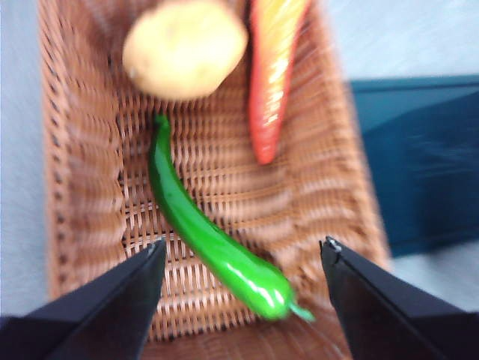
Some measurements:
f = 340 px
### To shift a digital zoom from framing the tan potato to framing the glossy dark green pepper at (257, 283), which horizontal direction must the view pan in the image, left or right?
Right.

### Suppose the tan potato stays put and the glossy dark green pepper at (257, 283) gets nudged toward it. Seen from the camera, does the glossy dark green pepper at (257, 283) slide left or right?
Left.

